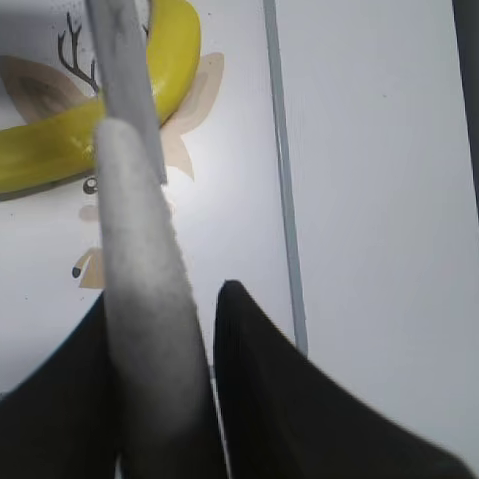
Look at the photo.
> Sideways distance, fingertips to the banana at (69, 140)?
It's 55mm to the left.
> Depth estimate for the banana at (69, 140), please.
270mm from the camera.
